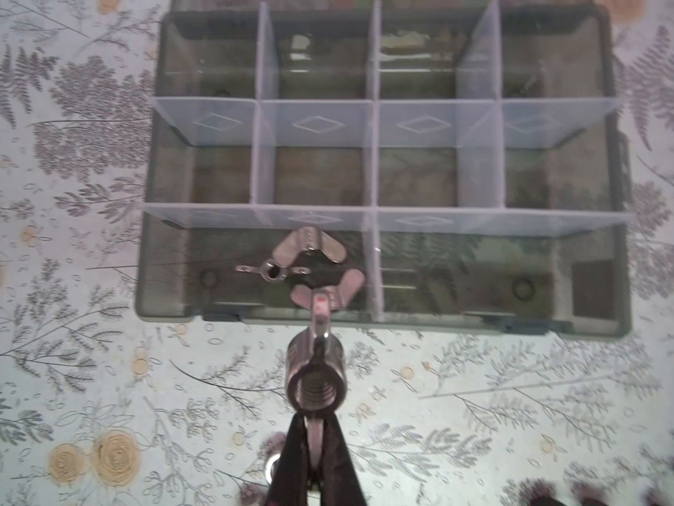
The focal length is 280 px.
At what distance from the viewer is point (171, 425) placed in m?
0.204

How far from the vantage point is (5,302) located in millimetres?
213

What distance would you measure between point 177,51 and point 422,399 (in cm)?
30.4

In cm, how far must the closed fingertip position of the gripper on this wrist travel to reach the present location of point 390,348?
13.4

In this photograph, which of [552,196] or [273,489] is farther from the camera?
[552,196]

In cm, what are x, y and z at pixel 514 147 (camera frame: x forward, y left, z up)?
(23.6, -13.7, 7.6)

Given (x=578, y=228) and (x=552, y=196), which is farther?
(x=552, y=196)

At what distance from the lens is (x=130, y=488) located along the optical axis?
19.7 cm

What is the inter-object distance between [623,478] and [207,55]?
42.4cm

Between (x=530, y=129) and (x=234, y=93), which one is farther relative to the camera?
(x=234, y=93)

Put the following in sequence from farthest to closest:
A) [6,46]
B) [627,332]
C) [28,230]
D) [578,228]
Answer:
[6,46], [28,230], [578,228], [627,332]

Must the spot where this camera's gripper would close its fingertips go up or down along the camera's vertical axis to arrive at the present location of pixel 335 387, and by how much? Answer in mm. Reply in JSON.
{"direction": "up", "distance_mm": 21}

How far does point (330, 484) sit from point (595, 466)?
0.826 ft

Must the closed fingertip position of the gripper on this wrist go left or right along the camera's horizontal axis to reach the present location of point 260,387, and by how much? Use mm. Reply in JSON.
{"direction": "left", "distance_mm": 51}

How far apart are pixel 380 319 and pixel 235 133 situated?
0.167m

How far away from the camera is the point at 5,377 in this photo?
0.205 metres

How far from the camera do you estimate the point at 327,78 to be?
0.242 metres

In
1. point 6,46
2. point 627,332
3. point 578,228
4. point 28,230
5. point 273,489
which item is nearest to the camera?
point 273,489

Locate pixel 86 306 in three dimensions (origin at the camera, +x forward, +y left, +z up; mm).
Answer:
(214, 204, -41)

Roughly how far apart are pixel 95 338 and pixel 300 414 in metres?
0.223

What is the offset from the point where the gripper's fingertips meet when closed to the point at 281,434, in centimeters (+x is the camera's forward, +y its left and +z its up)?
(11.4, 3.4, -7.3)

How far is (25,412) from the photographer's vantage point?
7.95 inches

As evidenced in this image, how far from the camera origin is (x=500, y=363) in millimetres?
217

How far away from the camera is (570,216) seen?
0.171 metres

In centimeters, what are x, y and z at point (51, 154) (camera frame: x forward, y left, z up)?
(23.1, 24.8, 8.1)

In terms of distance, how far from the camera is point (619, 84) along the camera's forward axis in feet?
0.817

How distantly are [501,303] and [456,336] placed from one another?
0.133ft
